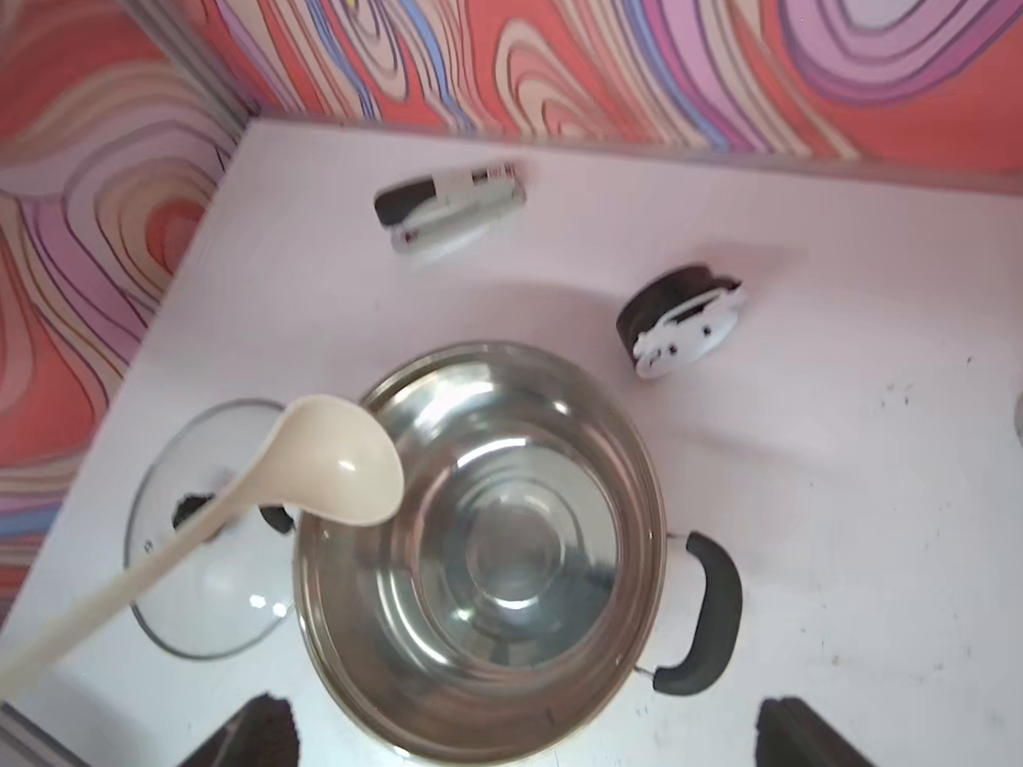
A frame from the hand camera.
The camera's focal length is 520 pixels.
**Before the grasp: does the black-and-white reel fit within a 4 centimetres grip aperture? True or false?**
False.

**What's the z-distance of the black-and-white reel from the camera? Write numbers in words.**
Thirty-eight centimetres.

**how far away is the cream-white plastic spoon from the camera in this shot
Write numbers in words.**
Thirty-two centimetres.

